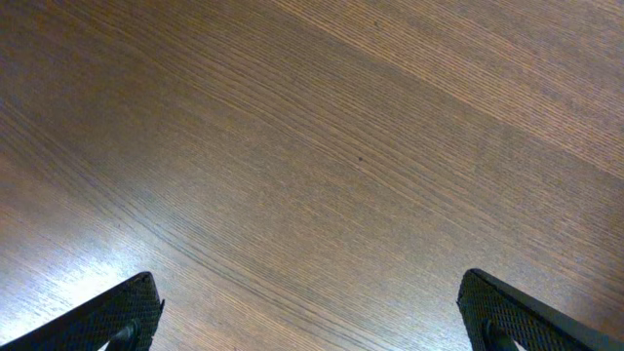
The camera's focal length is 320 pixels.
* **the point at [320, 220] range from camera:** 31 centimetres
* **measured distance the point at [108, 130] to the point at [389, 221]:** 31 centimetres
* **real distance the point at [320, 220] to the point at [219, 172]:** 11 centimetres
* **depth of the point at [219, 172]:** 32 centimetres
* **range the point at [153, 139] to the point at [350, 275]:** 24 centimetres
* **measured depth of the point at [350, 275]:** 31 centimetres
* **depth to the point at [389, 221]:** 31 centimetres
